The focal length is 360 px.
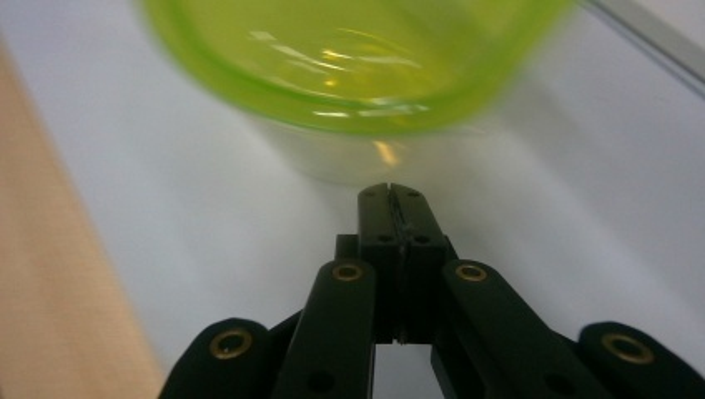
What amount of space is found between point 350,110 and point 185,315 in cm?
9.5

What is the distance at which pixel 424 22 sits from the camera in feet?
0.547

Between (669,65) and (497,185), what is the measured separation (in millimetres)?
101

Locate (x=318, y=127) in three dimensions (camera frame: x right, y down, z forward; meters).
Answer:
(-0.013, -0.028, 0.143)

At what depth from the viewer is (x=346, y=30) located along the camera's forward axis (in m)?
0.163

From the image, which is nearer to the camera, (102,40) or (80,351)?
(80,351)

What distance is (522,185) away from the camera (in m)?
0.136

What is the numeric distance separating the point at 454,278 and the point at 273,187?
0.271 feet

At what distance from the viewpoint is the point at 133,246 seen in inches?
4.84

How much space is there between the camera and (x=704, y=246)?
0.129 meters

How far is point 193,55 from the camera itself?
155 millimetres

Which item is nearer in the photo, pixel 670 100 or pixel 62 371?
pixel 62 371

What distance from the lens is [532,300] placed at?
0.394ft

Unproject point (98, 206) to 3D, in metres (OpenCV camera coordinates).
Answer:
(-0.090, 0.003, 0.128)

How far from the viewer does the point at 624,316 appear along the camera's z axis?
11.9 centimetres

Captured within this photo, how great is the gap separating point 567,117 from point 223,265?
5.77 inches
